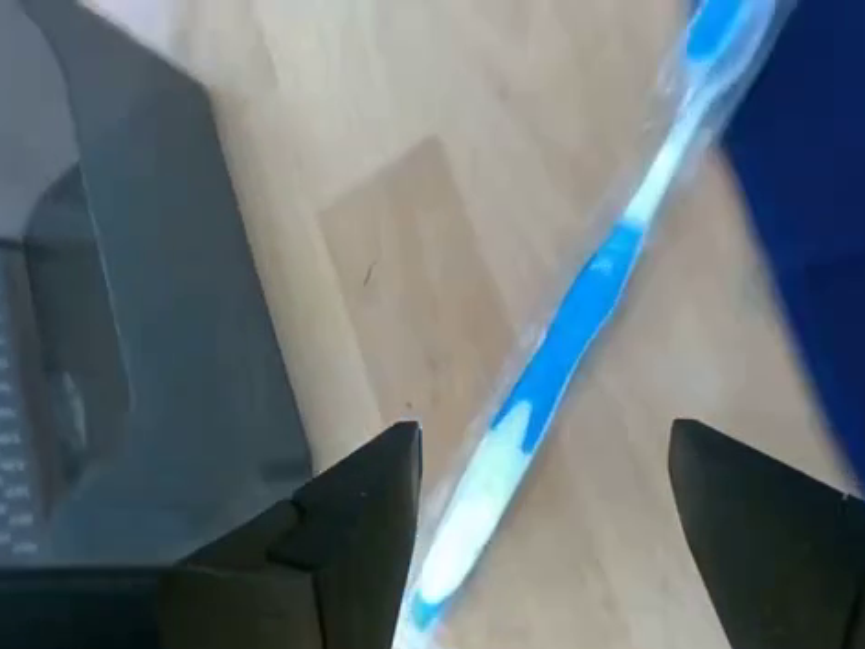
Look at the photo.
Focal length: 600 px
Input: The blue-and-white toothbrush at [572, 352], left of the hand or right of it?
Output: right
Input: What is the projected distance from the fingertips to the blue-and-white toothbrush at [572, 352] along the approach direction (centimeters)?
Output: 3.9
